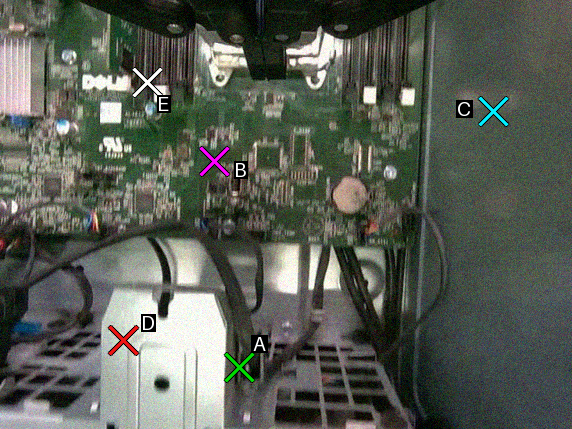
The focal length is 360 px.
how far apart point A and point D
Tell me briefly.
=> approx 49 mm
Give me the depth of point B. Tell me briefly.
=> Depth: 211 mm.
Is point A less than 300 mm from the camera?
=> Yep.
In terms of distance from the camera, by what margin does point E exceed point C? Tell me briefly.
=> Estimated 70 mm.
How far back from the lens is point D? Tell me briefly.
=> Looks like 133 mm.
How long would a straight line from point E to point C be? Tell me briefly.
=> That's roughly 177 mm.
